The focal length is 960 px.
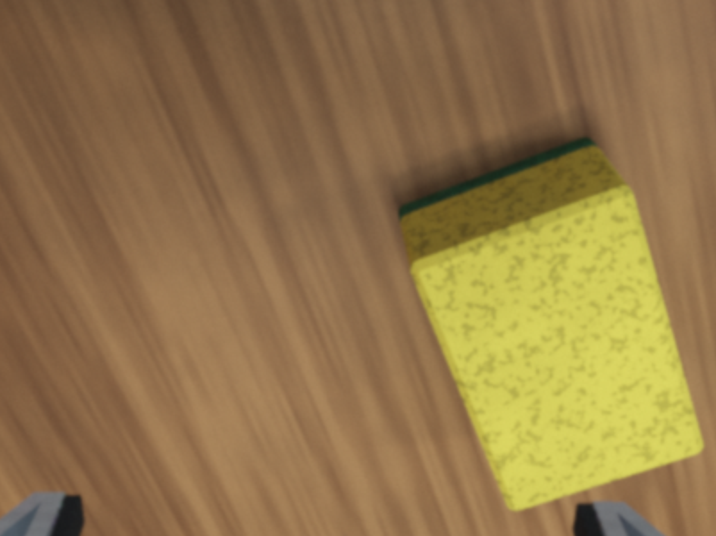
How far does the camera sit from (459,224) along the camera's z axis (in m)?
0.250

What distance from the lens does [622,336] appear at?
25.3cm

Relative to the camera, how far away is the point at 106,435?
30.6cm

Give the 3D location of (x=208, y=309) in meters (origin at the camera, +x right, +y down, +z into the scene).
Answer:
(-0.045, 0.013, 0.286)

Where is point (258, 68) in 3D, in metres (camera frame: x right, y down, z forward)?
(-0.026, -0.053, 0.253)

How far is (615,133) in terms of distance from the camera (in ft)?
0.876

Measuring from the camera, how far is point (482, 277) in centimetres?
24.3

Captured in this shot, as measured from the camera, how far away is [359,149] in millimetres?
265

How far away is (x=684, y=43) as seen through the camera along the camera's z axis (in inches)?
10.10

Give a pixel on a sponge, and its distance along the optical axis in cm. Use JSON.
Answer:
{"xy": [552, 322], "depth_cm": 25.0}

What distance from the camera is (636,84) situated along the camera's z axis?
0.856 ft
